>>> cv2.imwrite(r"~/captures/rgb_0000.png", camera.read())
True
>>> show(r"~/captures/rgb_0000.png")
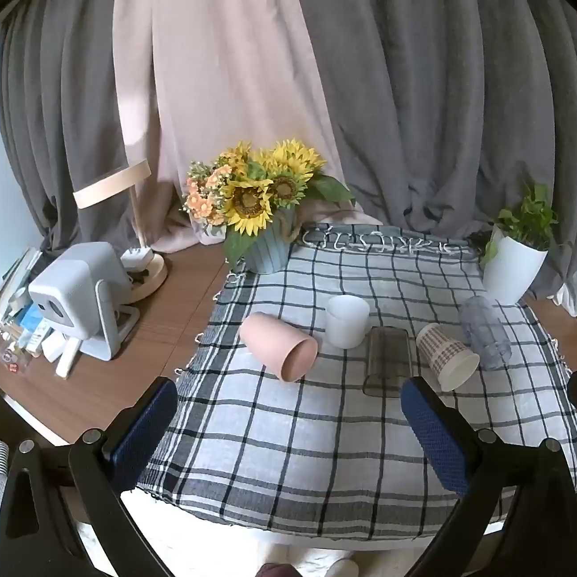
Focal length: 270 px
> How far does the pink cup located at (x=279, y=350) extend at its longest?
12.3cm.
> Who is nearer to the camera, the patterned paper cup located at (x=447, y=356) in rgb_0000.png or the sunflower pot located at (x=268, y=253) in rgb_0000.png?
The patterned paper cup.
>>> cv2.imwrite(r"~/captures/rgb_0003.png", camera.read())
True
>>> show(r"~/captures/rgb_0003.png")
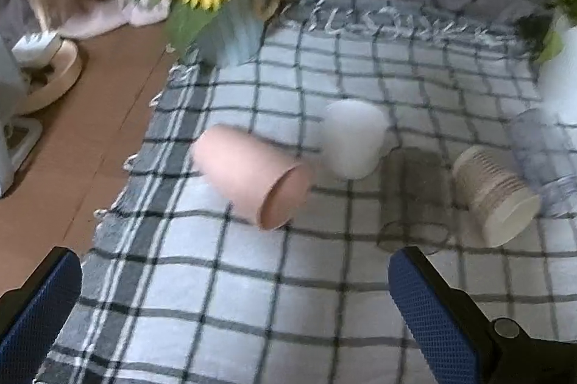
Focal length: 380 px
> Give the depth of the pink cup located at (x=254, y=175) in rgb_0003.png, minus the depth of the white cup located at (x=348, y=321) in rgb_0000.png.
-5.9cm.
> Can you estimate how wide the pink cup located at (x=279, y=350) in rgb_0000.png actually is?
6.8cm.
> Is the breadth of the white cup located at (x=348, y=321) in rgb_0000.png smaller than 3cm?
No.
